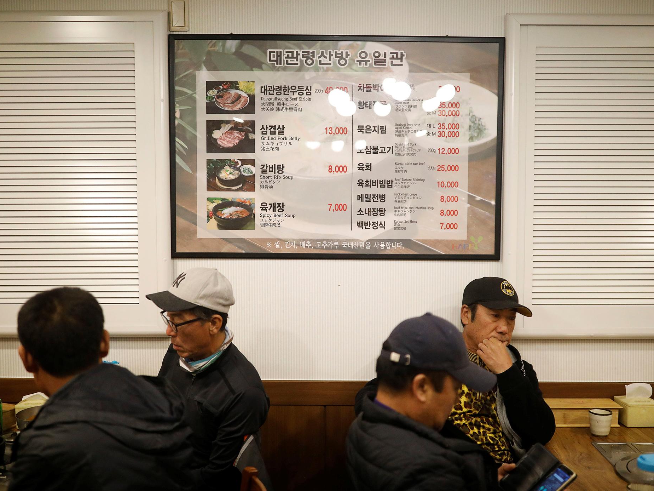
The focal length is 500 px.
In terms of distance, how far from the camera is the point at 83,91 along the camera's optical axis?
2.56m

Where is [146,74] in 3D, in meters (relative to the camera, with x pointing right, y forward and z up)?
(-0.90, 2.52, 0.85)

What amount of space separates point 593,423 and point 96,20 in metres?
3.11

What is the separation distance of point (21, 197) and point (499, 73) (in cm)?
252

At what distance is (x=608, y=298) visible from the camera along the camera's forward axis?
2.54 meters

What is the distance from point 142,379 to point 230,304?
65 cm

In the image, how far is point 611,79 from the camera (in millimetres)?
2506

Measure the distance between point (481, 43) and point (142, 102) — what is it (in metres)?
1.72

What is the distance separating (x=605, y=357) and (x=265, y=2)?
2524 mm

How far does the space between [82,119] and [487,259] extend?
2179 mm

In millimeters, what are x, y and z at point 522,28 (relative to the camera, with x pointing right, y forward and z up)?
(979, 2483, 1086)

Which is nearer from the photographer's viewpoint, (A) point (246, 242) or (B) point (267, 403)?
(B) point (267, 403)

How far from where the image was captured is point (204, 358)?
1.97 meters

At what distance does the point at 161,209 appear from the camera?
2530mm

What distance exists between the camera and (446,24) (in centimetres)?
252

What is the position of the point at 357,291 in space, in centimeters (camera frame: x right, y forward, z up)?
(16, 256, -24)

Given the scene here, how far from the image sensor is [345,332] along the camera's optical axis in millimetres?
2570

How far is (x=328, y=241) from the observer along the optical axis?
253 cm

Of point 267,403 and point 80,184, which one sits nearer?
point 267,403

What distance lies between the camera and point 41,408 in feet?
4.10

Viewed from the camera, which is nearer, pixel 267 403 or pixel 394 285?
pixel 267 403
